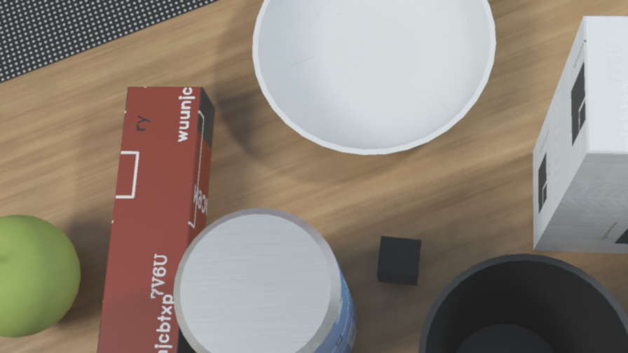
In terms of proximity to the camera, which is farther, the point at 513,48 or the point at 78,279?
the point at 513,48

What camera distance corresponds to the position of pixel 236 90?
0.531 meters

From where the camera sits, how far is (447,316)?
0.404 m

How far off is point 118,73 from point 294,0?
0.117m

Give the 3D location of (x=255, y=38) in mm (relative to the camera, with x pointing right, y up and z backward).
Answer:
(-34, 79, -505)

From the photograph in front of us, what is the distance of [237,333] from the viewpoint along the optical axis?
0.375 meters

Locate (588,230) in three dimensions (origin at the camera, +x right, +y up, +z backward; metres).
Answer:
(0.135, -0.027, -0.435)

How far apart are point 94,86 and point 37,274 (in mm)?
139

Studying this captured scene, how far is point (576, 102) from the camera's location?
1.166ft

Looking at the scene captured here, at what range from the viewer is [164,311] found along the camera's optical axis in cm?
45.9

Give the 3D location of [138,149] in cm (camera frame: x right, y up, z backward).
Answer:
(-9.7, 1.5, -48.9)

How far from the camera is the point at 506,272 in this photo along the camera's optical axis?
0.396 metres

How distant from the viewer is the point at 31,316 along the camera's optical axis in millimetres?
456

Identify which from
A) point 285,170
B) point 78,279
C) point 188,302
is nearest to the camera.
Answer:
point 188,302

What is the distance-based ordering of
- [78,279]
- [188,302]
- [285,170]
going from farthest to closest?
[285,170] > [78,279] > [188,302]

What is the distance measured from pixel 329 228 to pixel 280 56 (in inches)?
4.16

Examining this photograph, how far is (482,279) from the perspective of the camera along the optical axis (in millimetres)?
396

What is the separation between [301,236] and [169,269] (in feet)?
0.360

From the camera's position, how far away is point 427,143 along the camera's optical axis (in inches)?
19.99

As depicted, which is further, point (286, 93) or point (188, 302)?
point (286, 93)

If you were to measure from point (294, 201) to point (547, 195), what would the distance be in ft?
0.475

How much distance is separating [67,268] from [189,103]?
112 millimetres
